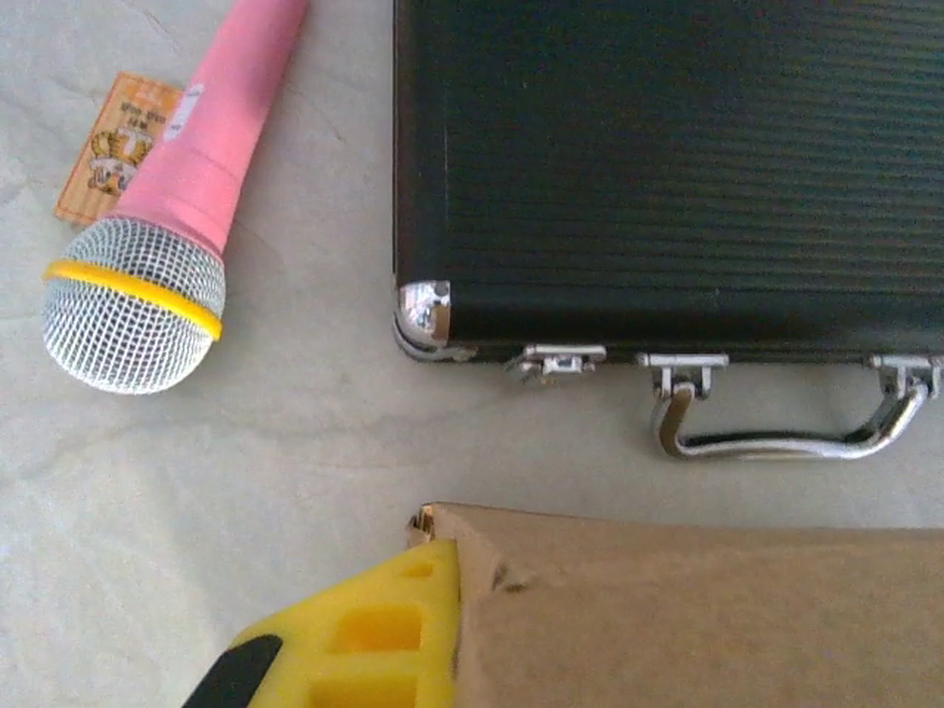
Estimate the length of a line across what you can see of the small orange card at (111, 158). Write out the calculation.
True size ~ 6.1 cm
Edge pixels: (79, 224), (151, 79)
Size in the image = sqrt((151 - 79)**2 + (224 - 79)**2) = 162 px
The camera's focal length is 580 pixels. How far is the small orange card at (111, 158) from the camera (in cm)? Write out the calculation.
Depth = focal length * true size / size in the image = 580 * 6.1 / 162 = 21.8 cm
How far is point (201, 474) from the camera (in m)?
0.205
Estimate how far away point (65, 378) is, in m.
0.204
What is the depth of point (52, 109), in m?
0.219
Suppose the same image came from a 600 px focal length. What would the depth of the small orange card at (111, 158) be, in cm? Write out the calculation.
Depth = focal length * true size / size in the image = 600 * 6.1 / 162 = 22.6 cm
